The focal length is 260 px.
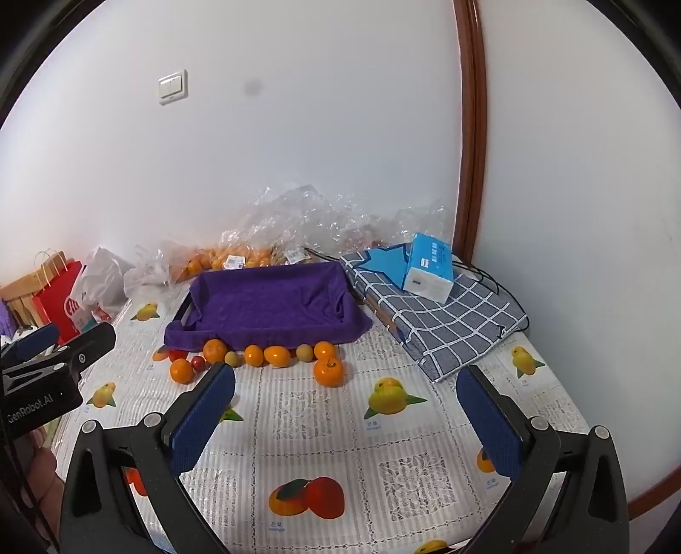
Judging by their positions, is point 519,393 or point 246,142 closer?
point 519,393

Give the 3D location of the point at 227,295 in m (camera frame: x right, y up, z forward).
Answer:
(-0.257, -0.011, 0.530)

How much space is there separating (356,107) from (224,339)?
0.60 m

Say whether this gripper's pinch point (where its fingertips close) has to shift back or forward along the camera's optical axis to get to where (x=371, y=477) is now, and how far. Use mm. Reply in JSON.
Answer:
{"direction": "forward", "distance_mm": 110}

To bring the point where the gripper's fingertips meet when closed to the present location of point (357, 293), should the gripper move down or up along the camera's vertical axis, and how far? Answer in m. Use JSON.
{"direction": "up", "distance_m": 0.030}

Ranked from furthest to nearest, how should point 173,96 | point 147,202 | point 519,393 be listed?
1. point 147,202
2. point 173,96
3. point 519,393

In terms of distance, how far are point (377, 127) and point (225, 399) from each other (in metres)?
0.68

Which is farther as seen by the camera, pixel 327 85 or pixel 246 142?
pixel 246 142

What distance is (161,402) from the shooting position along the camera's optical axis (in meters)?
0.30

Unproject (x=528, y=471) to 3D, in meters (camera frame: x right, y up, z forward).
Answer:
(0.048, -0.048, 0.044)

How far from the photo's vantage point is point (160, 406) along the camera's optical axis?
0.969ft

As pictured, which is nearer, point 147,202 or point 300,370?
point 300,370

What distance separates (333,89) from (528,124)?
1.551ft

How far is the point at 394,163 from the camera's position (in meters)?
0.63

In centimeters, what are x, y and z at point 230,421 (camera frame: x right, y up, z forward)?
(-15.2, -17.4, 29.3)

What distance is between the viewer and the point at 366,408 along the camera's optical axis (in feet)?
1.04

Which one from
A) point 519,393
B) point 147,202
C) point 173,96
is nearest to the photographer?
point 519,393

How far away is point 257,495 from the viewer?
8.47 inches

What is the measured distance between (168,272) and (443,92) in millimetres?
826

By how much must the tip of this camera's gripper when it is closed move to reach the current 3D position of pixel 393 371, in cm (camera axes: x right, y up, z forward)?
(7.0, -8.3, 24.1)

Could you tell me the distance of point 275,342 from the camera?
39.9 cm

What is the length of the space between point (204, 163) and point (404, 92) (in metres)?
0.56

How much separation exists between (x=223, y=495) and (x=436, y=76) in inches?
37.09

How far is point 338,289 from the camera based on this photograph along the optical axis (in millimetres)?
497

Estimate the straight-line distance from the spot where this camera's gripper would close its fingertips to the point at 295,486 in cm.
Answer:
21.5

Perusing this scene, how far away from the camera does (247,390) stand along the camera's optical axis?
341 millimetres

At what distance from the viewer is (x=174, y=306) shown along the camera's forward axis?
504 millimetres
